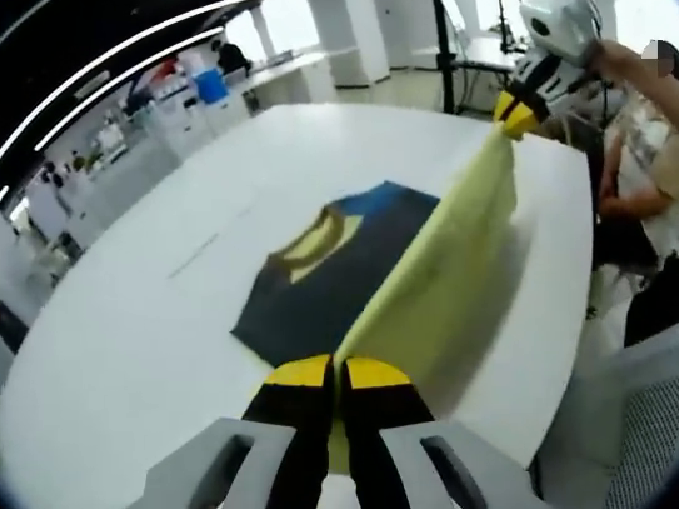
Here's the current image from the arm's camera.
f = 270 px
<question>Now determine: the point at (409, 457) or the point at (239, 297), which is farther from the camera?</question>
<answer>The point at (239, 297).</answer>
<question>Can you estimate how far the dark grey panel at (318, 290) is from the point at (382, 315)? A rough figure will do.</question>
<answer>8 inches.</answer>
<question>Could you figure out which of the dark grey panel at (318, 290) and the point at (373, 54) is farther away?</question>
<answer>The point at (373, 54).</answer>
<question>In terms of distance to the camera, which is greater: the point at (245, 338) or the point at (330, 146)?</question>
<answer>The point at (330, 146).</answer>
